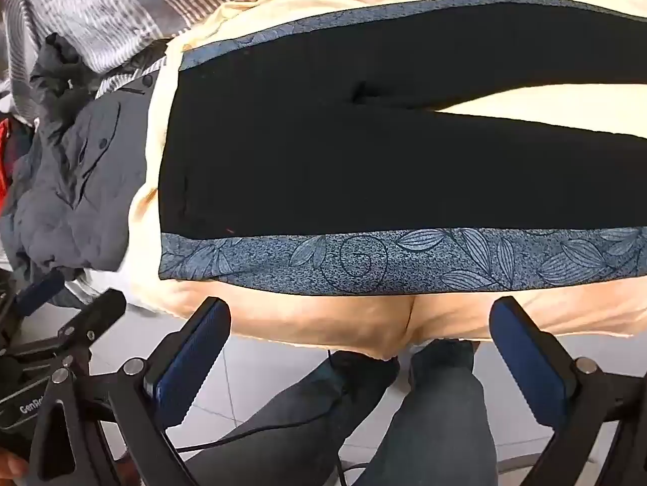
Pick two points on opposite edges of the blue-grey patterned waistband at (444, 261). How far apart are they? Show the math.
Physical size ≈ 6.3 cm
Endpoints: (444, 229), (445, 292)
Apparent size = sqrt((445 - 444)^2 + (292 - 229)^2) = 63 px
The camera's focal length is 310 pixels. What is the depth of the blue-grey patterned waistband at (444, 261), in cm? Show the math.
Depth = focal length * physical size / apparent size = 310 * 6.3 / 63 = 31.0 cm
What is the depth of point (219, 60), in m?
0.391
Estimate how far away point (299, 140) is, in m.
0.332
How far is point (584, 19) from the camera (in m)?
0.286
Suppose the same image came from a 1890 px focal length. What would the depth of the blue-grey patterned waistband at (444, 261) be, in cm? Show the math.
Depth = focal length * physical size / apparent size = 1890 * 6.3 / 63 = 189.0 cm
